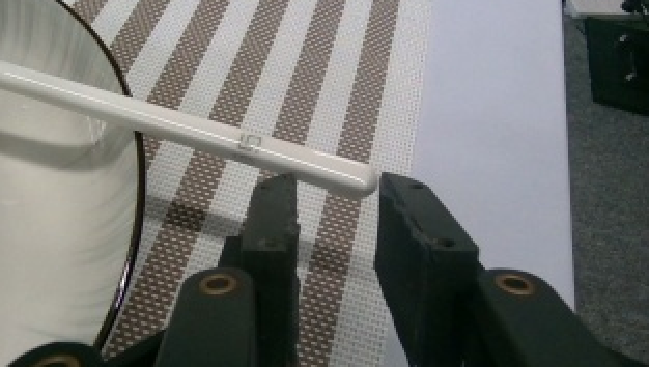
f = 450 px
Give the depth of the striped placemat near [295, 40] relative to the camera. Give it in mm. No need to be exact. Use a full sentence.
Relative to the camera, the striped placemat near [295, 40] sits at a depth of 177 millimeters.
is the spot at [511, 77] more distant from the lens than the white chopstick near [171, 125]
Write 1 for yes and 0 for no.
1
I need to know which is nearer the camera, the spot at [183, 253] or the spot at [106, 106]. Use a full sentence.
Of the spot at [183, 253] and the spot at [106, 106], the lower depth value goes to the spot at [106, 106].
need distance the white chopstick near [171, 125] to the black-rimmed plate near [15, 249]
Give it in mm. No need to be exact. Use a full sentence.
The Euclidean distance from the white chopstick near [171, 125] to the black-rimmed plate near [15, 249] measures 56 millimeters.
